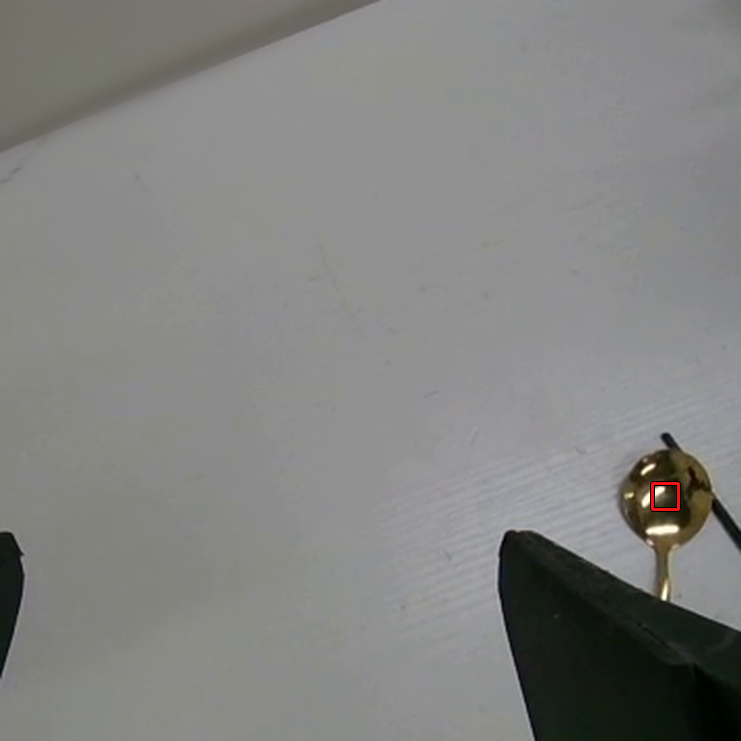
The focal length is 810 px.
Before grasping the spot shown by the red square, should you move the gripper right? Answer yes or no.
Yes

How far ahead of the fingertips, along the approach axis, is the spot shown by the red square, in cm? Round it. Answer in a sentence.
Only counting the approach direction, the spot shown by the red square is forward of the fingertip plane by 15 cm.

